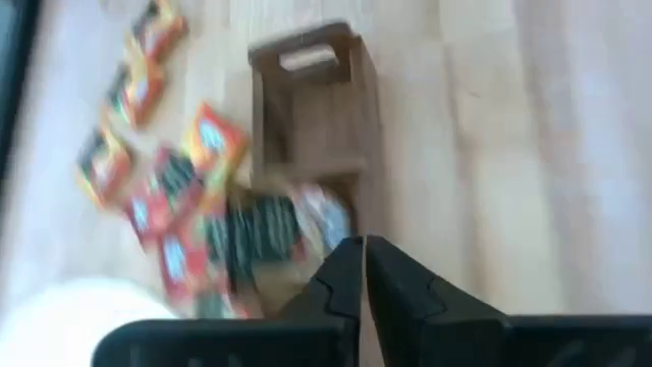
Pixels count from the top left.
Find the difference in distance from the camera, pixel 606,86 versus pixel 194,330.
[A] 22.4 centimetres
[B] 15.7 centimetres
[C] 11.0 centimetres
B
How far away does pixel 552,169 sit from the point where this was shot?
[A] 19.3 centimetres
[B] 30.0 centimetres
A
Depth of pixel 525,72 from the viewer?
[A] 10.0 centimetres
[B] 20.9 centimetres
B
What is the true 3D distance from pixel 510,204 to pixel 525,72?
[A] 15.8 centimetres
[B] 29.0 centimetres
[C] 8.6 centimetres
C
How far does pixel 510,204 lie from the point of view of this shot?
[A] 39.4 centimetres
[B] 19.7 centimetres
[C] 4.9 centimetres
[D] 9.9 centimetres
B
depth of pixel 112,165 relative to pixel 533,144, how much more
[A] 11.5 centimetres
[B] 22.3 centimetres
A
